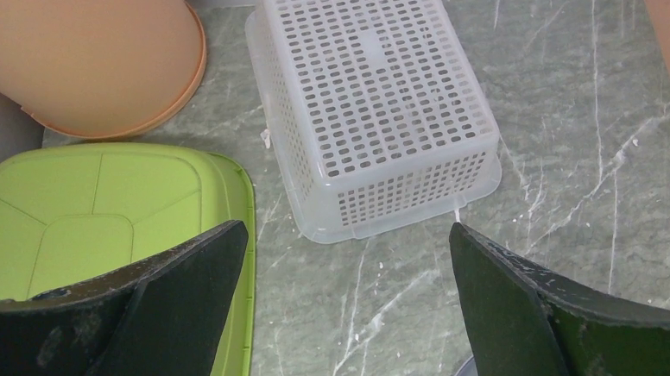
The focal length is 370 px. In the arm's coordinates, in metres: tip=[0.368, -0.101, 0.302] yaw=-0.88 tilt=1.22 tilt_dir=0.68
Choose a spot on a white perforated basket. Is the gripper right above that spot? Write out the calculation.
White perforated basket: pixel (377, 97)
Going straight down, the gripper lands at: (345, 283)
Offset right in the image ≈ 0.028 m
Offset up in the image ≈ 0.179 m
Image right, in the arm's axes = (cos(yaw), sin(yaw)) = (cos(-0.88), sin(-0.88)) = (0.637, -0.771)
Image up, in the arm's axes = (-sin(yaw), cos(yaw)) = (0.771, 0.637)
Move = offset right × image right + offset up × image up = 0.028 × (0.637, -0.771) + 0.179 × (0.771, 0.637) = (0.156, 0.092) m
Target = tip + move = (0.368, -0.101) + (0.156, 0.092) = (0.524, -0.009) m
Length of the move = √(0.156² + 0.092²) = 0.181 m
Lined up (within 0.02 m)? 0.181 ≥ 0.02, so no
